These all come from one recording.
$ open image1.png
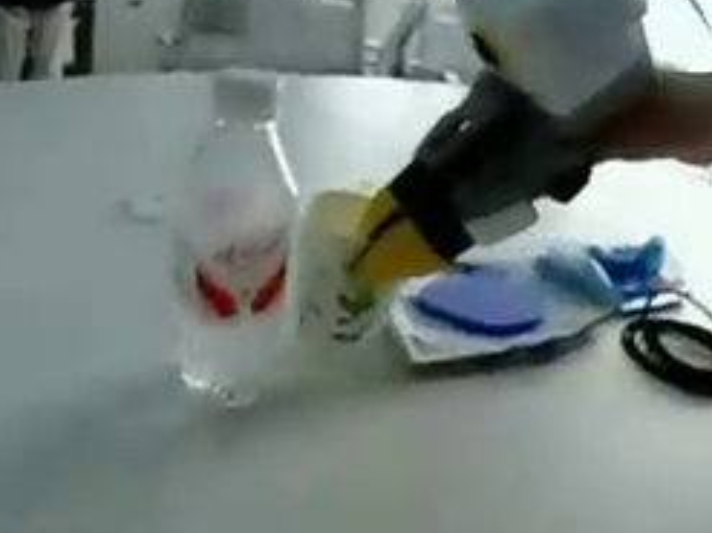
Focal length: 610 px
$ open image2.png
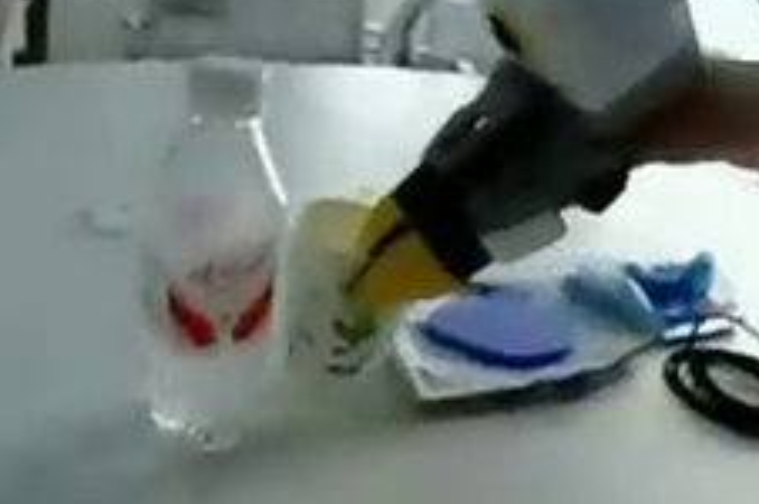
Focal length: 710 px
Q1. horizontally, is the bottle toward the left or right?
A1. left

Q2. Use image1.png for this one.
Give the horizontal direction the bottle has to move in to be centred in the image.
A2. right

